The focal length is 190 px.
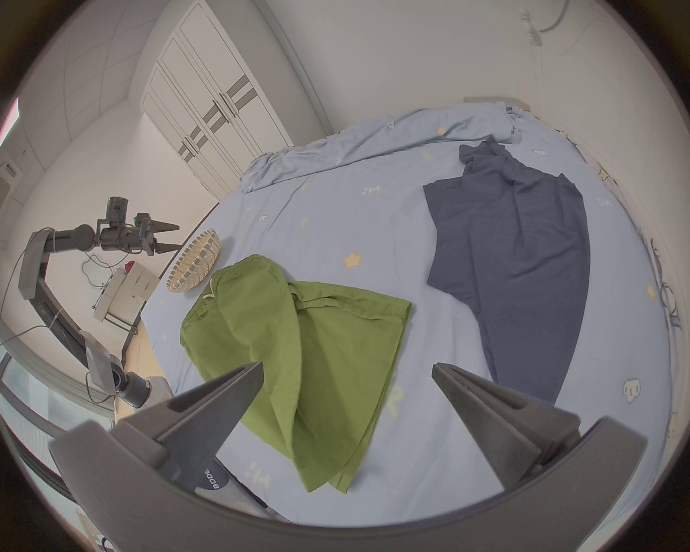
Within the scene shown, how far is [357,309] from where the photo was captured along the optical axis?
0.892 feet

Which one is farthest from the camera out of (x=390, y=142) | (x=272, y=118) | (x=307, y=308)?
(x=272, y=118)

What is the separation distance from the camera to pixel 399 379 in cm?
20.6

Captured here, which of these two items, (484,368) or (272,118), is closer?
(484,368)

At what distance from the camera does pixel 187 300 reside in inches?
20.85

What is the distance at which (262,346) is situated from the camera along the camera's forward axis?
27.4cm

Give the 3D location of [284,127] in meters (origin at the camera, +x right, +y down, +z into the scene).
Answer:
(-0.427, -1.053, 1.071)

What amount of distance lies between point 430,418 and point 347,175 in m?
0.645

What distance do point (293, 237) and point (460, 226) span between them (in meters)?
0.380

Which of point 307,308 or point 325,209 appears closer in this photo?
point 307,308

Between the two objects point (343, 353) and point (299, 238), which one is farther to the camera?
point (299, 238)

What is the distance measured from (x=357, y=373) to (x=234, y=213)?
0.935 meters

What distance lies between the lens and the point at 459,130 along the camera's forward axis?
1.501 ft

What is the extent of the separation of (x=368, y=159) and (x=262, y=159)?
2.839 ft

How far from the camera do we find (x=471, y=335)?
199 millimetres

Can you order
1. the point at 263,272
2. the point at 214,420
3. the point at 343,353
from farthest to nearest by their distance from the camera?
the point at 263,272 > the point at 343,353 > the point at 214,420

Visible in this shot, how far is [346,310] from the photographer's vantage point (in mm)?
277

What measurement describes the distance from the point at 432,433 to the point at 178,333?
68.0cm

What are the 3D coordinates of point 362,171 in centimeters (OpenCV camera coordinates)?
(5.8, -34.1, 55.6)

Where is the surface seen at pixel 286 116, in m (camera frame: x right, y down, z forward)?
(-0.425, -1.162, 1.061)

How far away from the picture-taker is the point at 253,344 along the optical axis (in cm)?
27.2

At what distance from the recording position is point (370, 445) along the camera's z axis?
17.0cm

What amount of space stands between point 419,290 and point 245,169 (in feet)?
6.324
